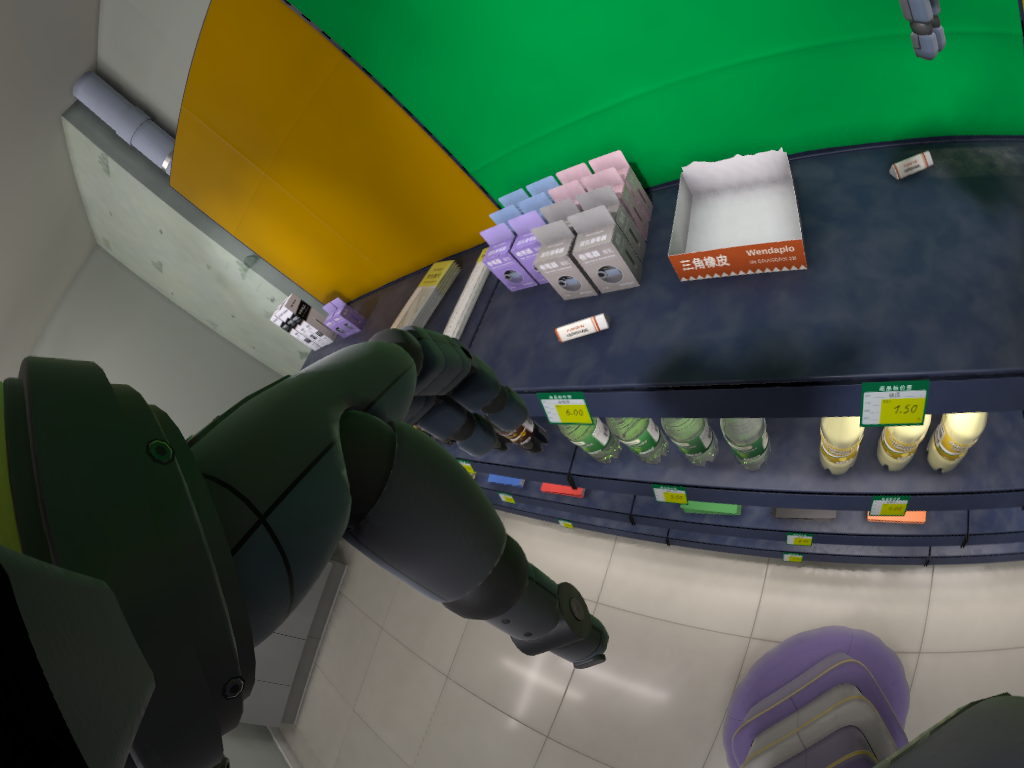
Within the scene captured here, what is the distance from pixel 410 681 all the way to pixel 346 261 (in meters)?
1.969

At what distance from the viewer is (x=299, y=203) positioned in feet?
2.767

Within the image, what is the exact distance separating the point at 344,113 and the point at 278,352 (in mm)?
1914

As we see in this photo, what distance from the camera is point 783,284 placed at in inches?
13.56

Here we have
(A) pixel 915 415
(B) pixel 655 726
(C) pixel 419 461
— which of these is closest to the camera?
(C) pixel 419 461

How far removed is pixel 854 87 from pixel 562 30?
37.3 centimetres

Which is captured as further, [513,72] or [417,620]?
[417,620]

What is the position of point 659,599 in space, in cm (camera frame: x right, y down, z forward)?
(52.6, 76.9, 125.4)

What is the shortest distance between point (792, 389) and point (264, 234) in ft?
4.268

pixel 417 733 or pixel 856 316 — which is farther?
pixel 417 733

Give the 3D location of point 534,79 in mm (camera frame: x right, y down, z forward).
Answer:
(31, -416, 450)

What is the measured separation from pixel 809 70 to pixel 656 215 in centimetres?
30.6

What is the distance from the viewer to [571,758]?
1.055 m

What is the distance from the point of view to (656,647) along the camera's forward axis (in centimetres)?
115.8

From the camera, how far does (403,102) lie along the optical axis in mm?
534

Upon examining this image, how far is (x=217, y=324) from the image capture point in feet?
6.890

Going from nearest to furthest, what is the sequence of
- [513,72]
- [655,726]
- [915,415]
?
[915,415]
[513,72]
[655,726]

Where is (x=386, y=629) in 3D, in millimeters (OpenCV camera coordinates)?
(-711, 1391, 1953)

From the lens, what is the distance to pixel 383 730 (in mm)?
1562

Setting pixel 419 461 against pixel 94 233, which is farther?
pixel 94 233

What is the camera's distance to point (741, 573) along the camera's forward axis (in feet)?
3.683

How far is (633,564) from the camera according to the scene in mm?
1391

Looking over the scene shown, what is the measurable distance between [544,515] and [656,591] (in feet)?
1.859
